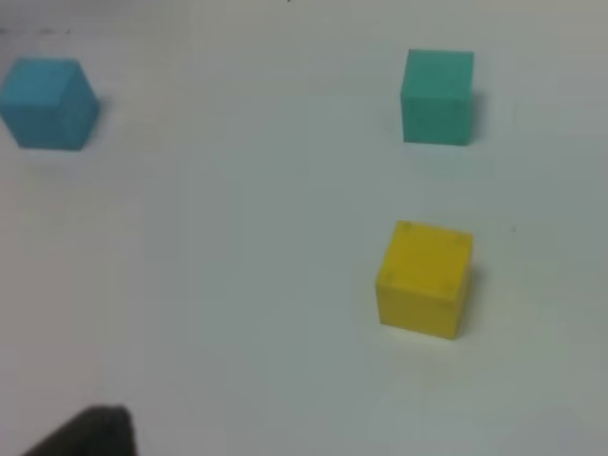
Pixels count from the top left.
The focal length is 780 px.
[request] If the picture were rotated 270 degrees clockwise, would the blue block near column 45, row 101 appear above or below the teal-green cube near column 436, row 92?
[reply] Below.
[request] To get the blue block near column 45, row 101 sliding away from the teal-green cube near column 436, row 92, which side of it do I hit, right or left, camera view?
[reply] Right.
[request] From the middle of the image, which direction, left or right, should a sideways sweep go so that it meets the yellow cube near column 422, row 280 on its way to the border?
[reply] Right.
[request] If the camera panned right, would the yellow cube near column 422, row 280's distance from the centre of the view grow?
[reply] No.
